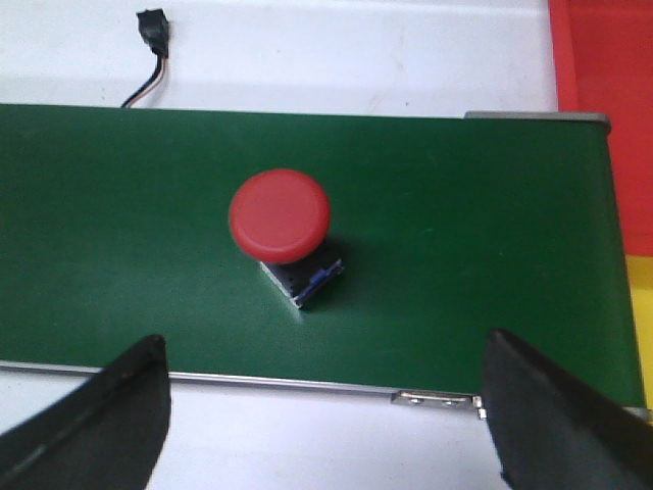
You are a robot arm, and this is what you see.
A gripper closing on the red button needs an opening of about 4 cm.
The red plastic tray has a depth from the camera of 38 cm.
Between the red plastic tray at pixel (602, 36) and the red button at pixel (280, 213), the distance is 32 cm.
